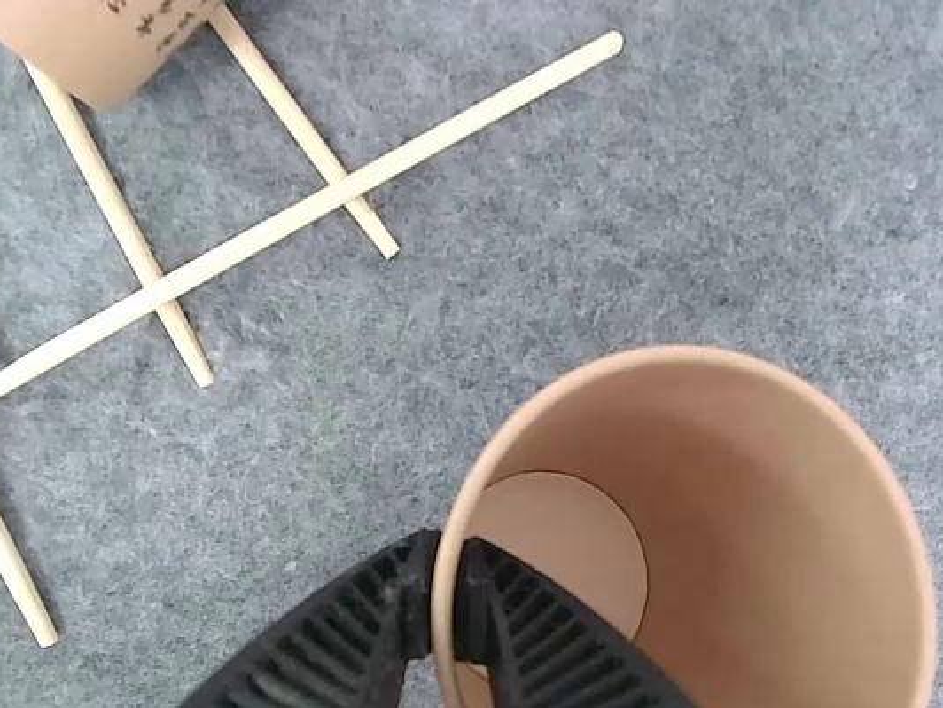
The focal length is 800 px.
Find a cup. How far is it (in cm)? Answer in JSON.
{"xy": [771, 639], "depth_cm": 16.3}
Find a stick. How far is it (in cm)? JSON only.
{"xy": [587, 57], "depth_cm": 20.9}
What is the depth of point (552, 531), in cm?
21.5
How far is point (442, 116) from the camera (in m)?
0.208
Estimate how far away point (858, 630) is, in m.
0.142
